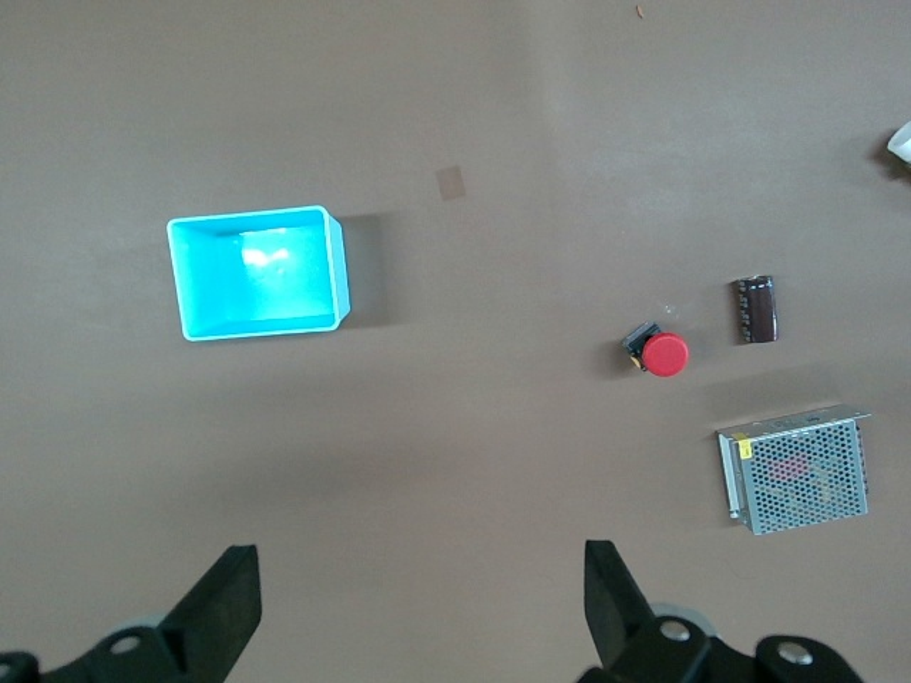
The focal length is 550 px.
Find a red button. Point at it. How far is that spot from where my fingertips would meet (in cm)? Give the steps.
Where the fingertips would meet: pixel (425, 556), depth ≈ 16.4 cm
Red button: pixel (665, 355), depth ≈ 47.8 cm
Ahead = object depth - fingertip depth = 47.8 - 16.4 = 31.4 cm
Right of the fingertips ≈ 18.9 cm
Down from the fingertips ≈ -5.6 cm
Distance = sqrt(ahead^2 + right^2 + down^2) = sqrt(31.4^2 + 18.9^2 + (-5.6)^2) = 37.1 cm
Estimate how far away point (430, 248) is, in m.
0.541
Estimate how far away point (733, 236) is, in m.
0.527
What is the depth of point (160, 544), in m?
0.602
